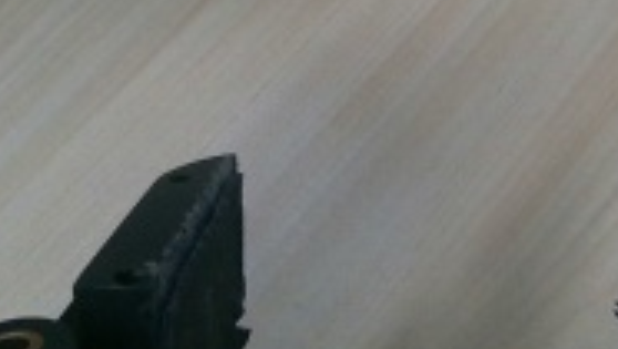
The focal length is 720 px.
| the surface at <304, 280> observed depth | 6.0 inches |
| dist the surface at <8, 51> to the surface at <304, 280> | 3.7 inches |
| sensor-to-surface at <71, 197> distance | 6.6 inches |
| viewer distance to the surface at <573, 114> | 6.2 inches |
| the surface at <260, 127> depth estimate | 6.5 inches |
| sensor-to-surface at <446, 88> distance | 6.4 inches |
